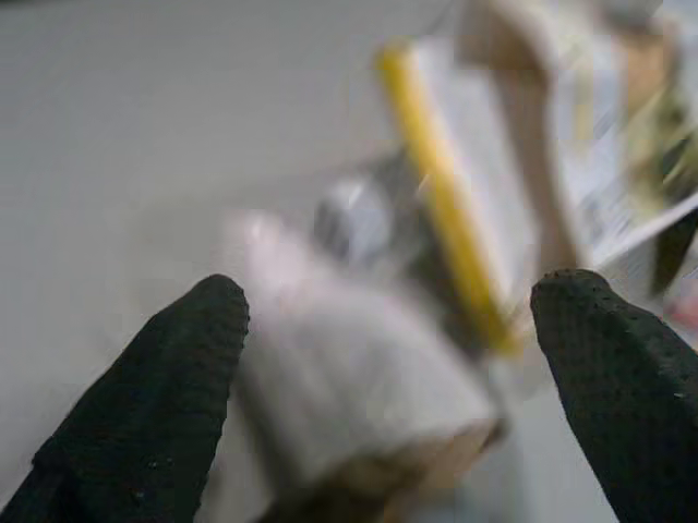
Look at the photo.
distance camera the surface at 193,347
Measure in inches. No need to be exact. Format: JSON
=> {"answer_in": 3}
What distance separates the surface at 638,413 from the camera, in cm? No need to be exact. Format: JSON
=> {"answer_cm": 7}
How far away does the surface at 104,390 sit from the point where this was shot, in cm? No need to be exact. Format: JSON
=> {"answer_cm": 6}
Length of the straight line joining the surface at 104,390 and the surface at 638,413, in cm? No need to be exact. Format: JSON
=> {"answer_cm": 8}
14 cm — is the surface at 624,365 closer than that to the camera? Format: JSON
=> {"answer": true}
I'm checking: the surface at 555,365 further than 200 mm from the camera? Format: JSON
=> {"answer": false}
